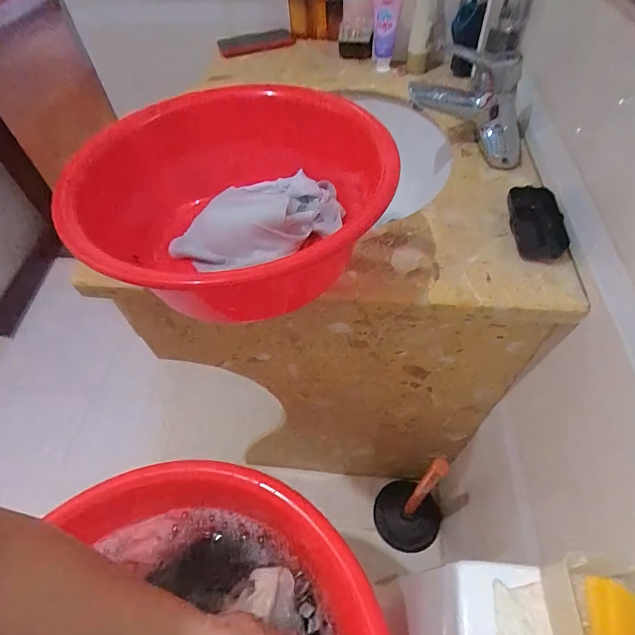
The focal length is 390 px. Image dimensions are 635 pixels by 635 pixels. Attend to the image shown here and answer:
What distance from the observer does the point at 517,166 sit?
0.558 m

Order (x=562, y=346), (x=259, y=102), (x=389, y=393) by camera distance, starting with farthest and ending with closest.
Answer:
(x=389, y=393), (x=562, y=346), (x=259, y=102)

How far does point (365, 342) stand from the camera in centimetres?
53.9

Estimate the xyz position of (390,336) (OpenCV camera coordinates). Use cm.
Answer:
(9.7, 2.5, 52.0)

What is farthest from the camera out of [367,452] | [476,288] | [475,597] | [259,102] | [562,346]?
[367,452]

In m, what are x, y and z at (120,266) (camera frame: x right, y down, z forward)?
(-0.151, -0.039, 0.302)

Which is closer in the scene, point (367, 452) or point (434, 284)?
point (434, 284)

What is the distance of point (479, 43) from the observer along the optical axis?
2.297 ft

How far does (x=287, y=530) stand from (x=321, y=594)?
0.087 metres

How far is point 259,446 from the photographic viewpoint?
3.125 ft

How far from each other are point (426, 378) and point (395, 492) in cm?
56.4

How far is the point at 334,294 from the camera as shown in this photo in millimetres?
435

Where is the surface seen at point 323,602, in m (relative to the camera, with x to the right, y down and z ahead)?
(0.007, 0.359, 0.495)

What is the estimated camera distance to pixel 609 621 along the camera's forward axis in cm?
27.9

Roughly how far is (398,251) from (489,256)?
107 mm

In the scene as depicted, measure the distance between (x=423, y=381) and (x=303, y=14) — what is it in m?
0.983

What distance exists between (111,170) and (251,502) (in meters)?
0.596

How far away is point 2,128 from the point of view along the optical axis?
4.742ft

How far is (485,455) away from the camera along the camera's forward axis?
73.0 centimetres

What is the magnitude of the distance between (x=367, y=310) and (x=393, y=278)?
4.7 centimetres

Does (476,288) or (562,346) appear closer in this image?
(476,288)

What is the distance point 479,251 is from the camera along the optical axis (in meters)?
0.469

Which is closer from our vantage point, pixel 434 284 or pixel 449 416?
pixel 434 284
